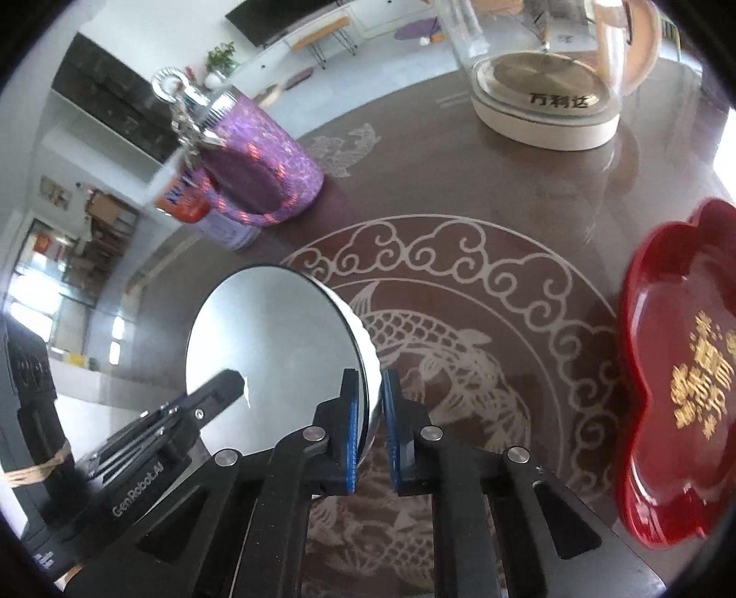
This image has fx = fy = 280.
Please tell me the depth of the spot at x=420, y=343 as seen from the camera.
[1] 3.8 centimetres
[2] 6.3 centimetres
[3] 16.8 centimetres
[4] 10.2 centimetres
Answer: 3
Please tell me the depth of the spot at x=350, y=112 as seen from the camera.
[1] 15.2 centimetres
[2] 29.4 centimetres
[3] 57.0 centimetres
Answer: 2
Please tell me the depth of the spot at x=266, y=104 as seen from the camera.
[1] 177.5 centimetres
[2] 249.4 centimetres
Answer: 1
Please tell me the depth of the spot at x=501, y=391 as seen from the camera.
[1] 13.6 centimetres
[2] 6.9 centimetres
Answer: 1
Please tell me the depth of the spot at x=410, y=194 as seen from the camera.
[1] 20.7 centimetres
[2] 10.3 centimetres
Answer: 1
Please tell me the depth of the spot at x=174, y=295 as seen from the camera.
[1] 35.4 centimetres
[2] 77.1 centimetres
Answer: 1
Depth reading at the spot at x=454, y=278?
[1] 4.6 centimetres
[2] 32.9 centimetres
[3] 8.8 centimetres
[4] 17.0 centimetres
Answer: 4
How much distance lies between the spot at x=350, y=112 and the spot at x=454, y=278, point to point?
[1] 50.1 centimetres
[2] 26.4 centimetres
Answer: 2
